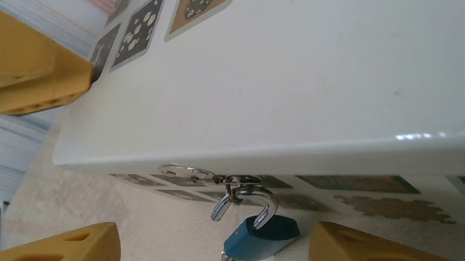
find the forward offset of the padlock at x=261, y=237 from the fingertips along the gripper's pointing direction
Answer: Approximately 2.2 centimeters.
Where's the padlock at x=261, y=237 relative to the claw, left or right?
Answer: I'd say right.
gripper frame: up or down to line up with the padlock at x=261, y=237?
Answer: Shift down.
